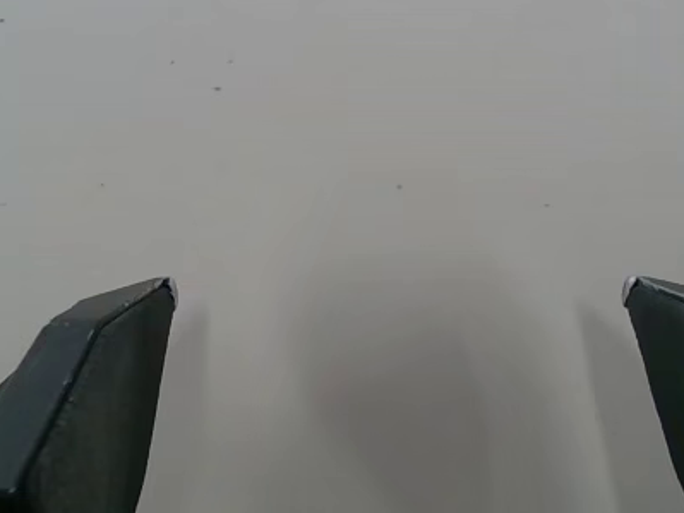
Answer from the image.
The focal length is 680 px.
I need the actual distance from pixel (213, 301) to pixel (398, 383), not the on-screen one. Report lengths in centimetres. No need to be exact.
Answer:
around 4 centimetres
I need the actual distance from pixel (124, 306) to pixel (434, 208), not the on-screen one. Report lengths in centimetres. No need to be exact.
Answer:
around 7 centimetres
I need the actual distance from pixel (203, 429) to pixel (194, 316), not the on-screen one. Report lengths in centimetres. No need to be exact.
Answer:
around 2 centimetres
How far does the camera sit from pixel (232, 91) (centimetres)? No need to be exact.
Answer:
around 15 centimetres
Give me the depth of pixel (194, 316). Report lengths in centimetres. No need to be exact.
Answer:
around 12 centimetres
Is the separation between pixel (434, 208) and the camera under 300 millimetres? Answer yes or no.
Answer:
yes
